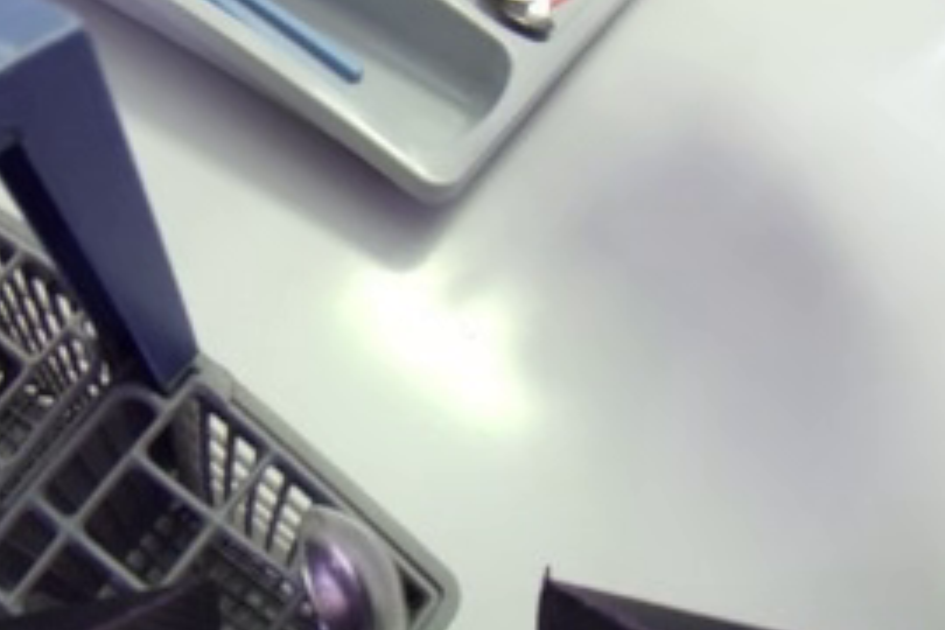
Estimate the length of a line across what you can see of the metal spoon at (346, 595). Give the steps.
Actual size ≈ 1.5 cm
Edges: (308, 612), (398, 573)
Size in pixels = √((398 - 308)² + (612 - 573)²) = 98 px
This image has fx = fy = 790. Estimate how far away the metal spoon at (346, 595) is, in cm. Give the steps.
Distance from the camera = focal length · actual size / size in pixels = 790 · 1.5 / 98 = 12.1 cm
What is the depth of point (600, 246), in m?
0.317
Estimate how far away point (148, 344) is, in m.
0.118
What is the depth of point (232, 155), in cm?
30.2
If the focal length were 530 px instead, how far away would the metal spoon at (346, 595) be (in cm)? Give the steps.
Distance from the camera = focal length · actual size / size in pixels = 530 · 1.5 / 98 = 8.1 cm
